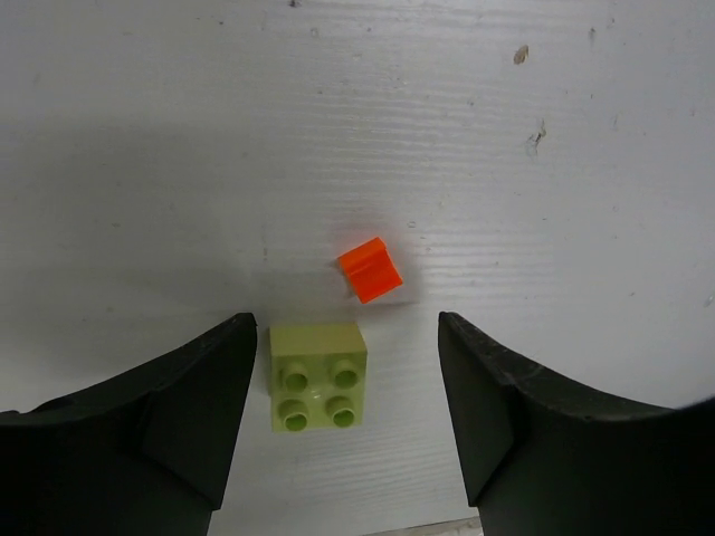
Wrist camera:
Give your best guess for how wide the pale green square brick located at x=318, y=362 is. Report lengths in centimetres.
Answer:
3.0 centimetres
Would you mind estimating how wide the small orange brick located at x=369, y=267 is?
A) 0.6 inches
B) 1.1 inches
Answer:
A)
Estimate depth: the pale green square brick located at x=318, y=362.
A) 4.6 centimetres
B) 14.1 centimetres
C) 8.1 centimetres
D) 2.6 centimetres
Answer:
B)
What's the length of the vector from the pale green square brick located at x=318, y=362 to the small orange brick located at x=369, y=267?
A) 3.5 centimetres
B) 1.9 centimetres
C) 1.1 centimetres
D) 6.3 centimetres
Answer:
A)
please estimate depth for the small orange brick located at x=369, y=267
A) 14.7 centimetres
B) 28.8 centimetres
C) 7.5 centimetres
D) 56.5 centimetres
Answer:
A)
